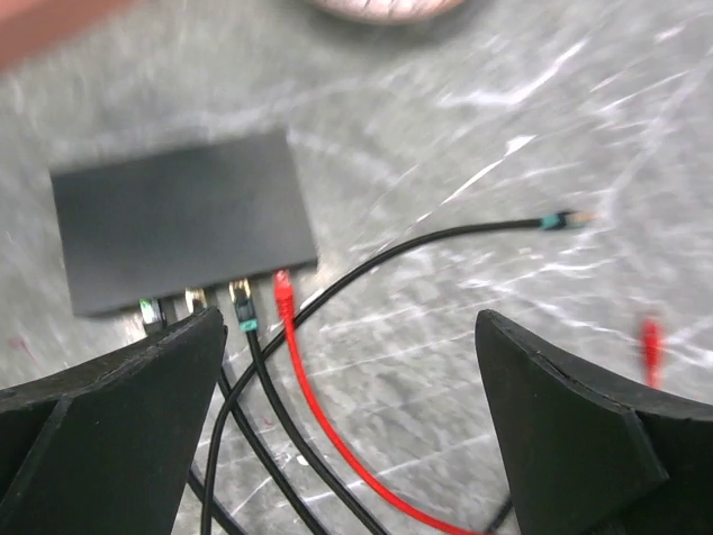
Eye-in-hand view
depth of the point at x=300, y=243 30.4 centimeters
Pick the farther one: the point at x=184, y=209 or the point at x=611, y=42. The point at x=611, y=42
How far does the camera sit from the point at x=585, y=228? 35.5 centimeters
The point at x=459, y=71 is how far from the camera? 36.8 centimeters
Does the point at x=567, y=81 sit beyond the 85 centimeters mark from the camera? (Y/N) N
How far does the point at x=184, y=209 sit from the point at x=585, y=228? 30.7 centimeters
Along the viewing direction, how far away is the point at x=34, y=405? 6.9 centimeters
